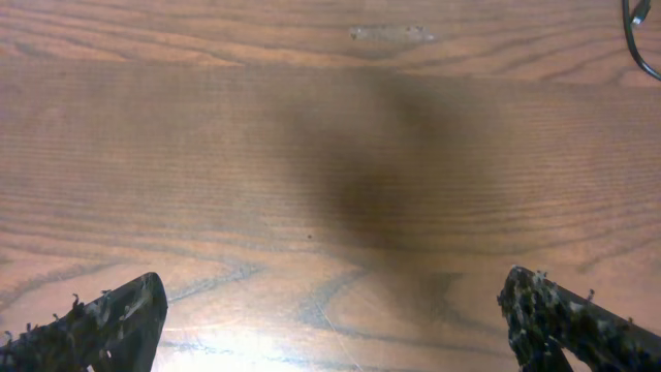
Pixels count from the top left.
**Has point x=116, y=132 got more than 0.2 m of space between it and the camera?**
yes

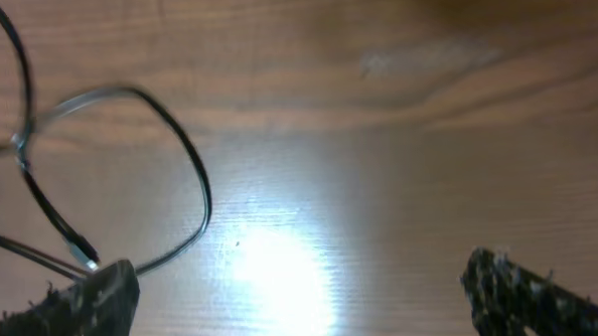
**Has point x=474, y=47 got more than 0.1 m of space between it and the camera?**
yes

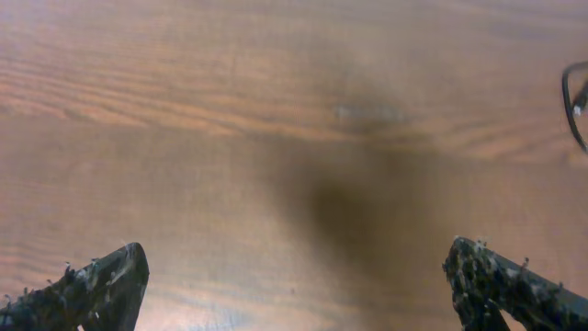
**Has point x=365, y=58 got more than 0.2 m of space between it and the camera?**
yes

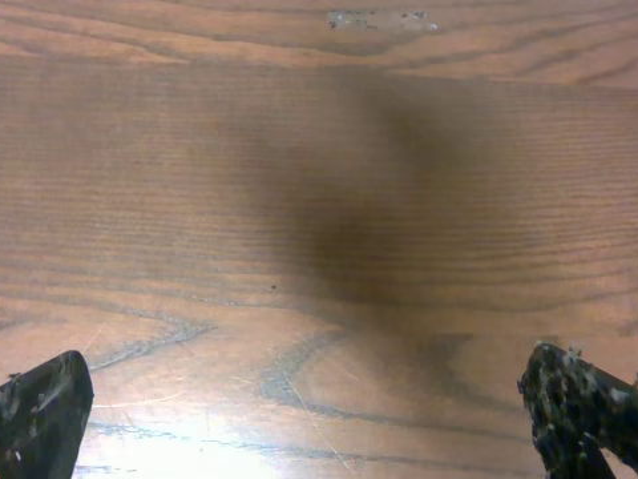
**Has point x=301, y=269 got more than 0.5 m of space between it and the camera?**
no

